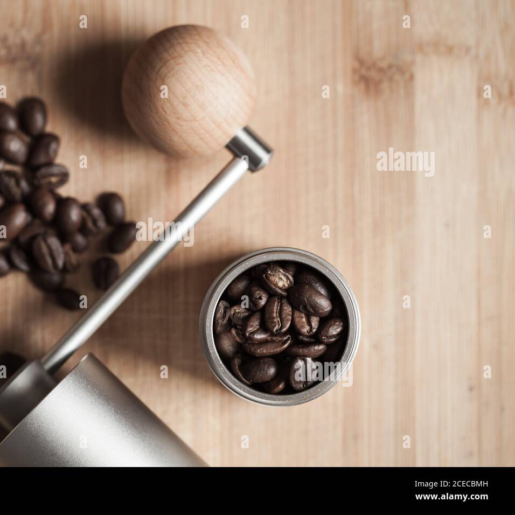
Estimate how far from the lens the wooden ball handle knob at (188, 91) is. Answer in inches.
8.3
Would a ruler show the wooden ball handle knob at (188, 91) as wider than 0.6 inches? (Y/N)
Y
